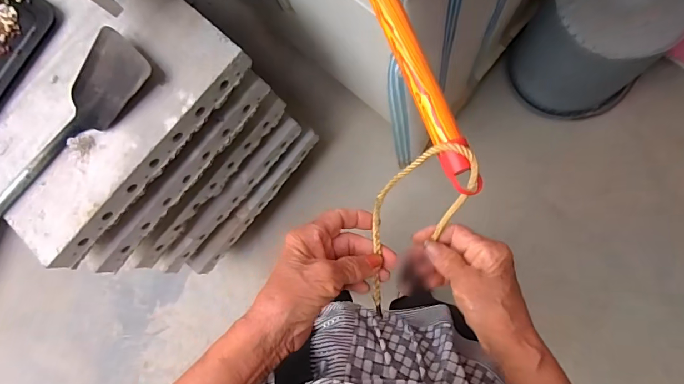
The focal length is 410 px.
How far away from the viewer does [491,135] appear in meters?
1.090

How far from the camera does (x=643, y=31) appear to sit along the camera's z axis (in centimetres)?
77.5

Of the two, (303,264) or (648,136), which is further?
(648,136)

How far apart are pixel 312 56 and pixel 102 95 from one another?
26.31 inches

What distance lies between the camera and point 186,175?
0.772 meters

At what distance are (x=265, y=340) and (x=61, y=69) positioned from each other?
694 millimetres

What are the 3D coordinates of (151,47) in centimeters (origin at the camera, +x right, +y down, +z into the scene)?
(-32.4, -24.7, 69.1)

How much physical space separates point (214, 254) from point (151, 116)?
51.0 centimetres

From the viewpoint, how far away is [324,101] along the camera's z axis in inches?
49.22

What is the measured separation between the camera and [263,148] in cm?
94.3

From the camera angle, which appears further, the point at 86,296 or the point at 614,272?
the point at 86,296

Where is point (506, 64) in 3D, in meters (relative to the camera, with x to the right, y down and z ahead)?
(0.444, -0.345, 1.098)

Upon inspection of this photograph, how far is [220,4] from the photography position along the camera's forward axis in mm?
1370

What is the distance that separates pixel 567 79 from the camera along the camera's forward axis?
3.332 ft

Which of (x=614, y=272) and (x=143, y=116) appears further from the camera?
(x=614, y=272)

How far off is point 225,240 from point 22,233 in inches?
18.21

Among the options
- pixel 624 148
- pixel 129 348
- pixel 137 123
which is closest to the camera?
pixel 137 123

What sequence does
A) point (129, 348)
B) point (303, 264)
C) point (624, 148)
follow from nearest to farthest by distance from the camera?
point (303, 264)
point (624, 148)
point (129, 348)

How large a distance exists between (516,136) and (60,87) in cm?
102.5

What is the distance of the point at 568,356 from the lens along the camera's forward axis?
0.949m

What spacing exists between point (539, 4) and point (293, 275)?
0.973 meters

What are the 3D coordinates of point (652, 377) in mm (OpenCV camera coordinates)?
(684, 409, 895)

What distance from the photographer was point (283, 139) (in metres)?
0.971
